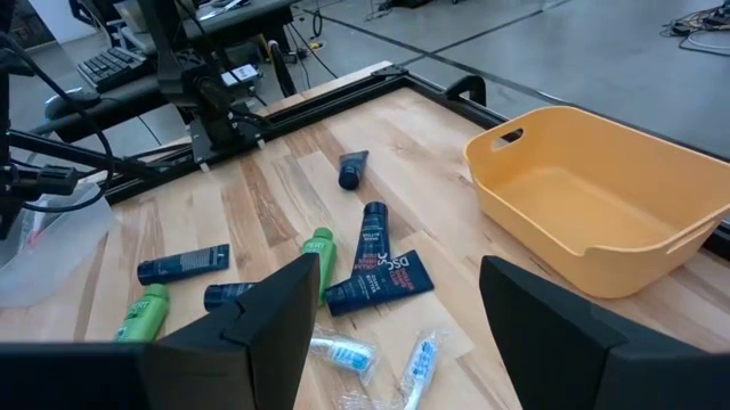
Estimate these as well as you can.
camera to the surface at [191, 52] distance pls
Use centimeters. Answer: Somewhere near 57.9cm.
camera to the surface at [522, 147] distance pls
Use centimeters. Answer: Somewhere near 43.7cm.
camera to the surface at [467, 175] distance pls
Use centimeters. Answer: Somewhere near 49.0cm.
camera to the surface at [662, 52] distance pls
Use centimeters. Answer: Somewhere near 250.5cm.
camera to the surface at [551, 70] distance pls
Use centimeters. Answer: Somewhere near 266.1cm.
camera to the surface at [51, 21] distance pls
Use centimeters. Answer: Somewhere near 431.8cm.
